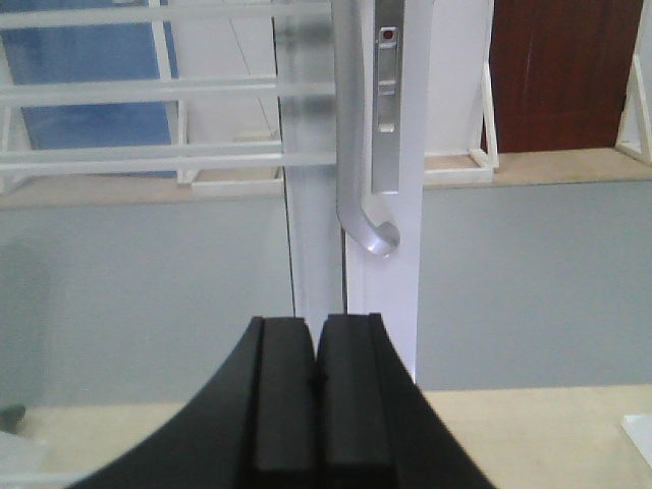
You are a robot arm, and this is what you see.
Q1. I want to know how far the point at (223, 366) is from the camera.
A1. Approximately 9.5 cm.

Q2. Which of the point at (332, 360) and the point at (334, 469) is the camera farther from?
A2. The point at (332, 360).

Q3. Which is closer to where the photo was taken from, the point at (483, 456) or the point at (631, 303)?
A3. The point at (483, 456).

